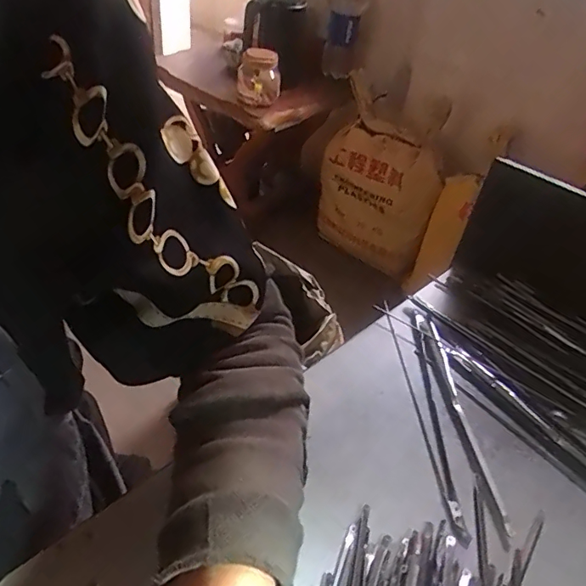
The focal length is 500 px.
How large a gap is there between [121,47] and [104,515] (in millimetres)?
242

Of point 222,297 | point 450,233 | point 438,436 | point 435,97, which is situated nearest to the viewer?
point 222,297

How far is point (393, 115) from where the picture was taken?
1.327 m

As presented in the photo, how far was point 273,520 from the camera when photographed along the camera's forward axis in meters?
0.191

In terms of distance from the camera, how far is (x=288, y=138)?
160.6 centimetres

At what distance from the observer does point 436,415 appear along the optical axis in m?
0.356

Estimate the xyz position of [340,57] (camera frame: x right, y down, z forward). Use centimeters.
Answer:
(12.4, -61.9, 131.6)

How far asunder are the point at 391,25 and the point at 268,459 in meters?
1.227

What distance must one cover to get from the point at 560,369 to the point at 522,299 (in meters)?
0.073

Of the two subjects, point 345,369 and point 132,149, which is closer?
point 132,149

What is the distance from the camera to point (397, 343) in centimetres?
40.6

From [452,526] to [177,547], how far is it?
0.575ft

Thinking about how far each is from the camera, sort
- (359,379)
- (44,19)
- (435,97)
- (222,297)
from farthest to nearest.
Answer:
(435,97) > (359,379) > (222,297) > (44,19)

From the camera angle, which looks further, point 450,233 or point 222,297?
point 450,233

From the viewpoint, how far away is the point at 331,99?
1405 millimetres

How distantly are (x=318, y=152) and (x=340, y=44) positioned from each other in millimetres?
317

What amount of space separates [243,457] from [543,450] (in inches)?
9.45

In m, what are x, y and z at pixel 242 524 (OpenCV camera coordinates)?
(-0.019, 0.085, 0.184)

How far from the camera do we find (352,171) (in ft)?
4.552

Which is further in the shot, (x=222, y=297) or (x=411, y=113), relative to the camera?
(x=411, y=113)

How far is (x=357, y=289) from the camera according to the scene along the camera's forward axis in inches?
66.99

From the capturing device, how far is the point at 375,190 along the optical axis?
4.560 feet

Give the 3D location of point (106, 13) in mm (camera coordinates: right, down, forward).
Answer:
(-66, -98, 176)
